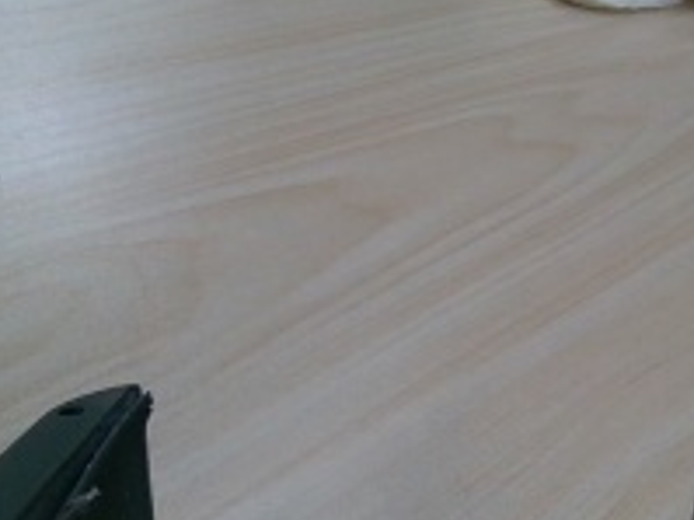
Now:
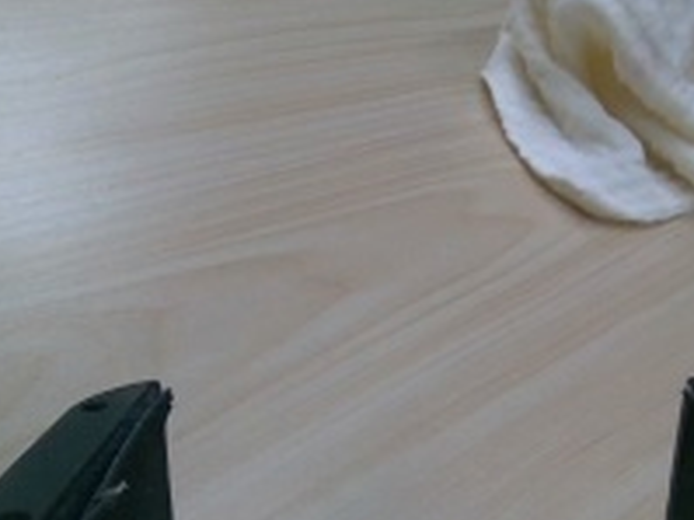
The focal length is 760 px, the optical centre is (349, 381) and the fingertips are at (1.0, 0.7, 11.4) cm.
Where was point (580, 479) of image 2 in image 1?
[635, 408]
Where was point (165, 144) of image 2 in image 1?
[194, 72]
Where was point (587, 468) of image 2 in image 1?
[642, 396]
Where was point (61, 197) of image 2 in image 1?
[88, 127]
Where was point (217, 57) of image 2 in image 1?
out of view
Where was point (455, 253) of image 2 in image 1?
[497, 179]
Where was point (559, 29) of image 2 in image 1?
out of view
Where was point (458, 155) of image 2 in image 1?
[495, 78]
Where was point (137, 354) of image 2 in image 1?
[174, 284]
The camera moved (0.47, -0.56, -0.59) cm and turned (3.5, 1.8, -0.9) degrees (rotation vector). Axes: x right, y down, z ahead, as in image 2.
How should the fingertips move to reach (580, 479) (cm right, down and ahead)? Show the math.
Match in image 1: (635, 408)
Lens distortion: small
Without the rotation = (635, 408) rotated by (-3.5, -1.8, 0.9) degrees = (608, 458)
Parallax in x = 608 − 580 = 28 px
Pixels from centre = 608 − 349 = 259 px
Depth = (focal length × move right − pixels from centre × move ahead) / parallax = (760 × 0.47 − 259 × (-0.59)) / 28 = (357.2 − (-152.81)) / 28 = 510.01 / 28 = 18.2 cm
Right of the camera = (x − centre x) × depth / focal length = (580 − 349) × 18.2 / 760 = 5.5 cm
Down from the camera = (y − centre y) × depth / focal length = (479 − 381) × 18.2 / 760 = 2.3 cm
Offset = (right, down, depth) − fingertips = (5.5, 2.3, 18.2) − (1.0, 0.7, 11.4) = (4.5, 1.6, 6.8) cm
If I closed now, would that point be between the fingertips? no
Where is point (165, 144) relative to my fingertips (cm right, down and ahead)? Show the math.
Match in image 1: (194, 72)
Lens distortion: small
Without the rotation = (194, 72) rotated by (-3.5, -1.8, 0.9) degrees = (177, 120)
Parallax in y = 120 − 144 = -24 px
Pixels from centre = 120 − 381 = -261 px
Depth = (focal length × move down − pixels from centre × move ahead) / parallax = (760 × (-0.56) − (-261) × (-0.59)) / (-24) = (-425.6 − 153.99) / (-24) = -579.59 / (-24) = 24.1 cm
Right of the camera = (x − centre x) × depth / focal length = (165 − 349) × 24.1 / 760 = -5.8 cm
Down from the camera = (y − centre y) × depth / focal length = (144 − 381) × 24.1 / 760 = -7.5 cm
Offset = (right, down, depth) − fingertips = (-5.8, -7.5, 24.1) − (1.0, 0.7, 11.4) = (-6.8, -8.2, 12.7) cm
If I closed now, would that point be between the fingertips? no
